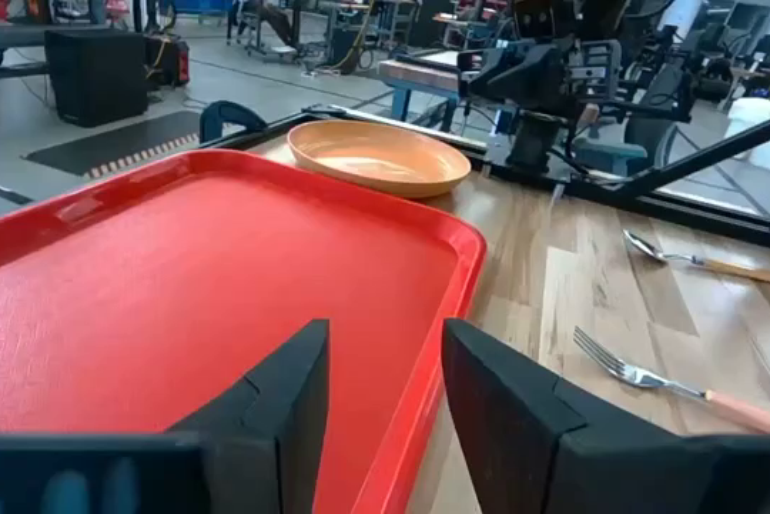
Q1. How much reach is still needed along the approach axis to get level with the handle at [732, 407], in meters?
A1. about 0.163 m

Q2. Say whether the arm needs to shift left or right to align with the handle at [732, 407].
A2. right

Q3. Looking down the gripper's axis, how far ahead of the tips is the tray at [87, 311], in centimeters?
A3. about 18.1 cm

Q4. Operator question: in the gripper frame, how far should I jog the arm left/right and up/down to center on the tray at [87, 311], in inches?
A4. 7.4 in left, 3.2 in down

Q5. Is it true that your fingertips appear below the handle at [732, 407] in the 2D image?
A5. no

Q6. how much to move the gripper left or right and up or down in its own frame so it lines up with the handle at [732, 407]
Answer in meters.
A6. 0.250 m right, 0.145 m down

